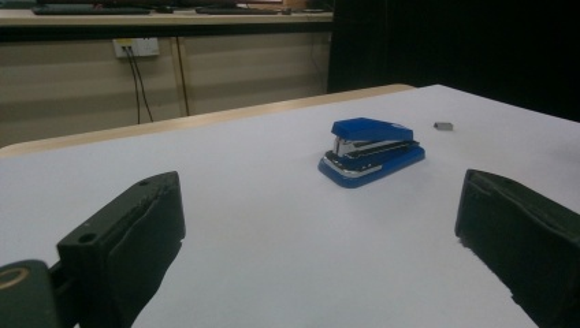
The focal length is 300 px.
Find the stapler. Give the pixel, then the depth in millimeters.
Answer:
(371, 149), 326 millimeters

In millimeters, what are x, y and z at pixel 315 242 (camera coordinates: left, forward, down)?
(-20, 239, 63)

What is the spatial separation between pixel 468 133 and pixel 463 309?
0.326 meters

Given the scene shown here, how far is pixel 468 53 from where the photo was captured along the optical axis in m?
1.008

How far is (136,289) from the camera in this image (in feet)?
0.216

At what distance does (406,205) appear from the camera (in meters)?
0.285

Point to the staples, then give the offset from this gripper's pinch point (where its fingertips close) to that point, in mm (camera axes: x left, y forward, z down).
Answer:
(442, 126), offset (-219, 332, -64)

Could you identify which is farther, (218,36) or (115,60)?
(218,36)

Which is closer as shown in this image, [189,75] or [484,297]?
[484,297]

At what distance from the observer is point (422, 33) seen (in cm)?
118.0

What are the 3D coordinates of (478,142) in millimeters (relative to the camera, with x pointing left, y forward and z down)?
(-261, 411, -30)

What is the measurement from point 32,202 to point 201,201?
153mm

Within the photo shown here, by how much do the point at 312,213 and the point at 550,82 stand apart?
0.911m

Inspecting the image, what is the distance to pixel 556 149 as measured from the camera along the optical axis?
0.401 meters

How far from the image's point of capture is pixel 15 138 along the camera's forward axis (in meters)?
1.133

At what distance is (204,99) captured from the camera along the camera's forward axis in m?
1.521

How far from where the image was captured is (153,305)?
187mm

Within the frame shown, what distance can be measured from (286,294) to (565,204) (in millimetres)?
297

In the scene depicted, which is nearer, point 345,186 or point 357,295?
point 357,295
